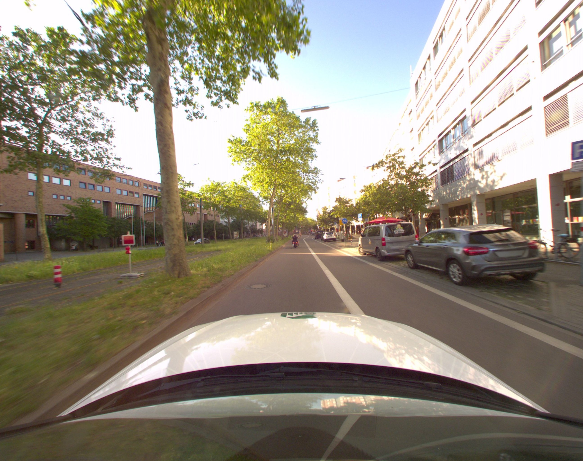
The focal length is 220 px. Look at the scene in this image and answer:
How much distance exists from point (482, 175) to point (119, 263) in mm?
26376

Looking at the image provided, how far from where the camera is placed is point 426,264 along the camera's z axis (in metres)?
7.39

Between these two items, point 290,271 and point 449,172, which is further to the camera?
point 449,172

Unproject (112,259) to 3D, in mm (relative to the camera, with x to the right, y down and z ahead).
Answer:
(-13105, 2105, 15581)

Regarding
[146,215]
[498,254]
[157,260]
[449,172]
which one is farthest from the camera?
[146,215]

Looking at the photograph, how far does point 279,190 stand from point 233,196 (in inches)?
594

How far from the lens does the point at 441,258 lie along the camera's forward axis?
6.27 m

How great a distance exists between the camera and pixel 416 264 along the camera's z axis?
818 cm

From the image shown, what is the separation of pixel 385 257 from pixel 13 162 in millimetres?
22269

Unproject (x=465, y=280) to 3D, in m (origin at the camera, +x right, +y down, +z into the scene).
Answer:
(4.39, 1.30, 5.65)

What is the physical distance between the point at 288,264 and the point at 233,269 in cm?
341

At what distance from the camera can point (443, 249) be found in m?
6.22

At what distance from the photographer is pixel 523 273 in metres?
5.58

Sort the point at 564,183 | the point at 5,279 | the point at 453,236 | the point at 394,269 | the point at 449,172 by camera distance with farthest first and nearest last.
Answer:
the point at 449,172, the point at 564,183, the point at 5,279, the point at 394,269, the point at 453,236

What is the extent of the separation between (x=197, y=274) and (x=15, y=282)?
9.41m

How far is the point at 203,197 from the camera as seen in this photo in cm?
3877

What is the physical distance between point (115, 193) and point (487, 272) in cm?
7754

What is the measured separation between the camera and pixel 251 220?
7160 centimetres

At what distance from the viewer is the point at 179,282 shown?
240 inches

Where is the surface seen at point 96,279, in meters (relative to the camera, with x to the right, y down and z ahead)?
(-8.59, 2.16, 9.43)

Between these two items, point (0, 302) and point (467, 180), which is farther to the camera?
point (467, 180)

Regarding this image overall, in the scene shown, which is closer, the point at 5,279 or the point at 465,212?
the point at 5,279

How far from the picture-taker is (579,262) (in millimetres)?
6861
